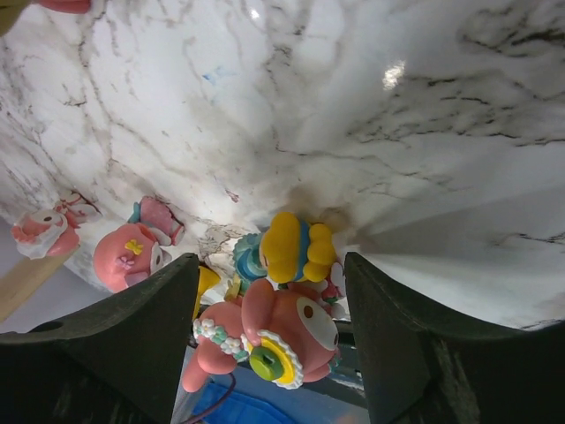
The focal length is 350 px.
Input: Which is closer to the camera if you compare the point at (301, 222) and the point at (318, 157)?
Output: The point at (318, 157)
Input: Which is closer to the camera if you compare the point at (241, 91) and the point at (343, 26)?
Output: The point at (343, 26)
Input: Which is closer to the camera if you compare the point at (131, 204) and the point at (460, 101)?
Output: The point at (460, 101)
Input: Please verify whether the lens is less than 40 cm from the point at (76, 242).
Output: Yep
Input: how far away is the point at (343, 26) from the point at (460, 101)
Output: 3.5 cm
